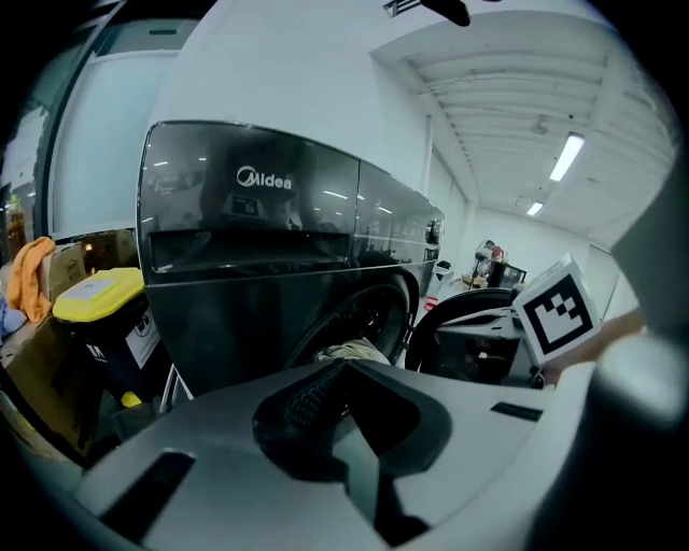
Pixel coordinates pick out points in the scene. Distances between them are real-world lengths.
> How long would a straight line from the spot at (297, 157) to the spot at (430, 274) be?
Roughly 42.2 centimetres.
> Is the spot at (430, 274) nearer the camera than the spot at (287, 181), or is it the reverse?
The spot at (287, 181).
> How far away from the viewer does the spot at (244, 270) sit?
Roughly 12.8 centimetres.
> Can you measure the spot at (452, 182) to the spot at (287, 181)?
Roughly 392.1 centimetres.
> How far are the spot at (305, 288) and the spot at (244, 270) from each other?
Roughly 6.4 centimetres.
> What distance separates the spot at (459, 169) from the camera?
Roughly 247.2 centimetres.
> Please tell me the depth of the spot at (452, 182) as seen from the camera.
Roughly 265.5 centimetres.
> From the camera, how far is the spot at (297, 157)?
Roughly 12.4 centimetres.
